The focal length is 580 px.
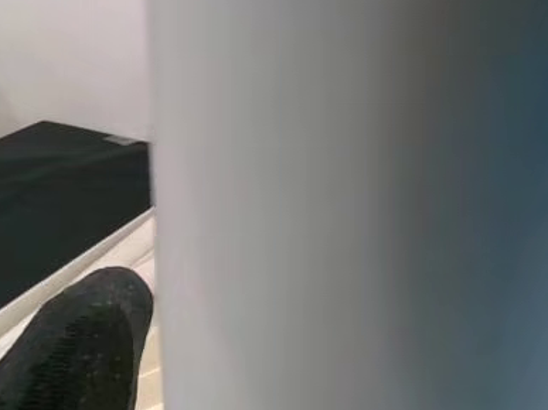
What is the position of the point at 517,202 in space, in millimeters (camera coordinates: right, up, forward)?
(20, 0, 48)

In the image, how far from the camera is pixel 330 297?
0.172 ft

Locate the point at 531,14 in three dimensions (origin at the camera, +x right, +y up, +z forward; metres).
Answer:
(0.019, 0.014, 0.043)

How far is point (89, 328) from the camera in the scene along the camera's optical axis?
0.248 ft

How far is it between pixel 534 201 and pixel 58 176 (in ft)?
2.682

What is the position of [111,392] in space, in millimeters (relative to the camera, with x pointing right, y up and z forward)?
(-20, -24, 71)

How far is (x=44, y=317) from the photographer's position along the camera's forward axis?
0.077 m

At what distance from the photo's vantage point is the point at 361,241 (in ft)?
0.162

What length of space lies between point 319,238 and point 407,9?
0.020 meters

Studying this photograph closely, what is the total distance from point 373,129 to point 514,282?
1.8 centimetres

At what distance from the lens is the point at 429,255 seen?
0.161ft

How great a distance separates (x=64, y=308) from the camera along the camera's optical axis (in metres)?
0.078

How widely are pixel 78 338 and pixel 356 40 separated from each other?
0.052 m

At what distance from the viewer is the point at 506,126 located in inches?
1.80

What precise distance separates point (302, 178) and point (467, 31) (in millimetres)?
17

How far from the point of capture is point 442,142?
46mm

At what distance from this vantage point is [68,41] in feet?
2.704
